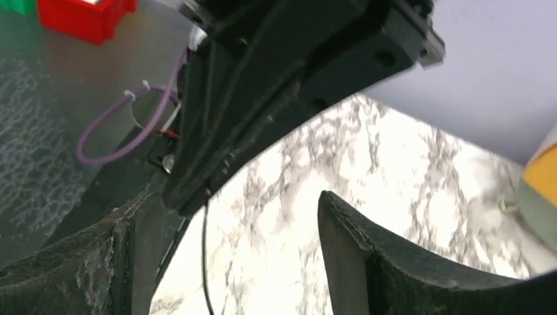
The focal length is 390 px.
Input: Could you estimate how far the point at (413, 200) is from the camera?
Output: 25.0 inches
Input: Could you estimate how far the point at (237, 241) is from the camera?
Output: 19.4 inches
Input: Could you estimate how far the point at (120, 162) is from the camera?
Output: 19.8 inches
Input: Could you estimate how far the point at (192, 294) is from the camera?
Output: 17.2 inches
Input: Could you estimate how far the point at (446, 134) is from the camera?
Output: 30.3 inches
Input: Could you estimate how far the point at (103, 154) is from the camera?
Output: 19.8 inches
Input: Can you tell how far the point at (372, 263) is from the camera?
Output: 3.3 inches
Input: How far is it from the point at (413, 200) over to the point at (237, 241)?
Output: 11.9 inches
